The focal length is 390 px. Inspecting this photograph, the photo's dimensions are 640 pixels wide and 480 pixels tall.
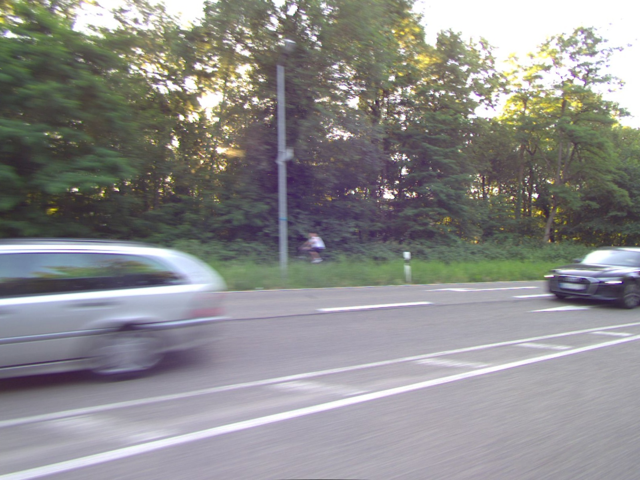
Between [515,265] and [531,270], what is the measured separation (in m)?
0.72

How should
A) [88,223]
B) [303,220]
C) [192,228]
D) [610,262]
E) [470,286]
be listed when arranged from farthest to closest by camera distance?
[303,220] → [192,228] → [88,223] → [470,286] → [610,262]

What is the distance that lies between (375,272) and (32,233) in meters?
12.4

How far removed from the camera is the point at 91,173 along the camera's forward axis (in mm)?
13743

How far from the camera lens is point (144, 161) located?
1983 cm

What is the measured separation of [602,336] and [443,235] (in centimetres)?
2030

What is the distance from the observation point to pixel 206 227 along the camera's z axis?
19.4 meters

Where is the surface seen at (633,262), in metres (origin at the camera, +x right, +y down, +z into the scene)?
(8.20, 0.57, 10.20)

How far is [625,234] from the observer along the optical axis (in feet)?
104

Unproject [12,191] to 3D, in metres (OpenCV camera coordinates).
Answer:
(-10.40, -1.56, 13.44)

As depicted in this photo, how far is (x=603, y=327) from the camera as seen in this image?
6.78 meters

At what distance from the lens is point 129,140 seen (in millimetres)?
16666

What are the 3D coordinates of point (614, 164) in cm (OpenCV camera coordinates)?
(2377, -588, 3156)

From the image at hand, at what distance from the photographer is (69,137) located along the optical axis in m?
13.9

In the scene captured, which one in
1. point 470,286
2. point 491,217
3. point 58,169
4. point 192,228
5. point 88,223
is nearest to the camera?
point 470,286

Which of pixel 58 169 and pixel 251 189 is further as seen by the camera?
pixel 251 189

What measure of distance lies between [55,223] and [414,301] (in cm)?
1368

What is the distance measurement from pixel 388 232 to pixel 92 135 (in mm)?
19388

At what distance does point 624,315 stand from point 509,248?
1934 centimetres

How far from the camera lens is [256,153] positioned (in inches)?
791

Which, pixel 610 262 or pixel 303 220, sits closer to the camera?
pixel 610 262

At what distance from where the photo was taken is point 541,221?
35290 mm

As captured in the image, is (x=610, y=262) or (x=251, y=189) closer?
(x=610, y=262)
